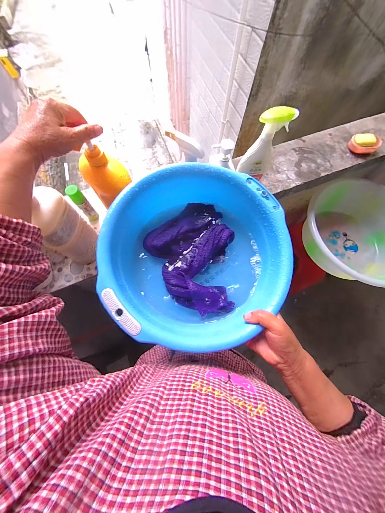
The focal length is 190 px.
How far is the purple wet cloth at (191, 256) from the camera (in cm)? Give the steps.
Endpoints: (201, 203), (201, 316)
Actual size ≈ 23.6 cm
Size in pixels = 316 - 203 = 113 px
Depth = focal length · actual size / size in pixels = 190 · 23.6 / 113 = 39.7 cm
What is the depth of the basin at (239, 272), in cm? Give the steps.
Endpoints: (96, 258), (293, 258)
Actual size ≈ 38.1 cm
Size in pixels = 293 - 96 = 197 px
Depth = focal length · actual size / size in pixels = 190 · 38.1 / 197 = 36.7 cm
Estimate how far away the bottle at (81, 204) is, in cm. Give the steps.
Endpoints: (66, 186), (98, 221)
Actual size ≈ 13.5 cm
Size in pixels = √((98 - 66)² + (221 - 186)²) = 47 px
Depth = focal length · actual size / size in pixels = 190 · 13.5 / 47 = 54.6 cm
